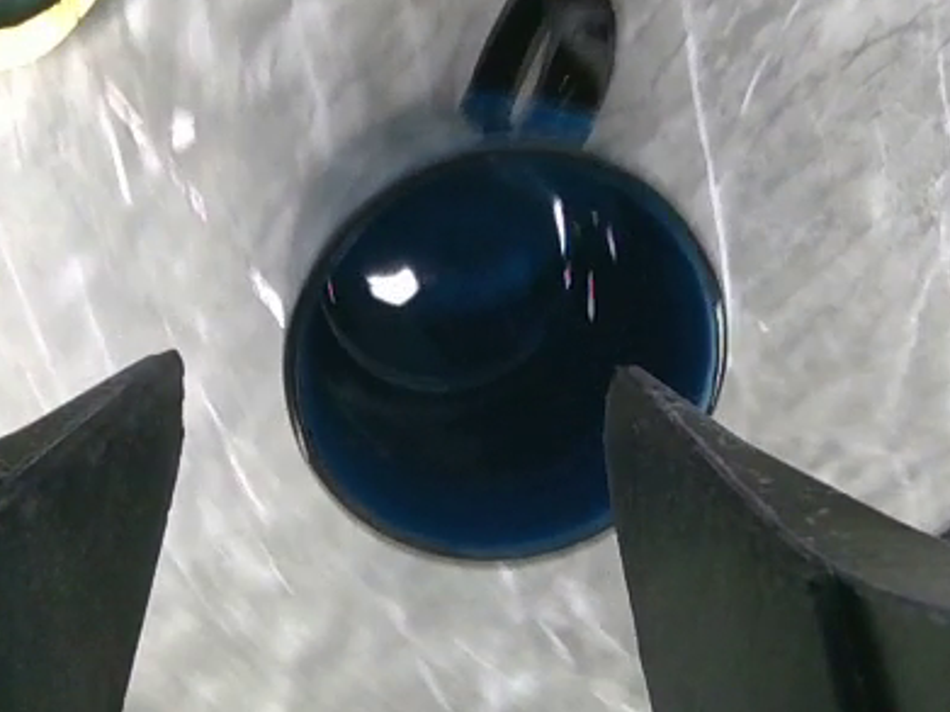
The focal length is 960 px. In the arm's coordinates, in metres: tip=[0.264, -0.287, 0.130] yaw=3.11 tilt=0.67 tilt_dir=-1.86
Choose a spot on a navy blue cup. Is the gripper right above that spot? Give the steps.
Navy blue cup: pixel (475, 302)
Going straight down, the gripper lands at: (330, 232)
Offset right in the picture ≈ 0.037 m
Offset up in the picture ≈ -0.017 m
Picture right, in the arm's axes = (cos(yaw), sin(yaw)) = (cos(3.11), sin(3.11)) = (-1.000, 0.032)
Picture up, in the arm's axes = (-sin(yaw), cos(yaw)) = (-0.032, -1.000)
Move = offset right · picture right + offset up · picture up = 0.037 · (-1.000, 0.032) + (-0.017) · (-0.032, -1.000) = (-0.036, 0.018) m
New position = tip + move = (0.264, -0.287) + (-0.036, 0.018) = (0.228, -0.269) m
Length of the move = √((-0.036)² + 0.018²) = 0.040 m
Lined up (within 0.02 m)? 0.040 ≥ 0.02, so no
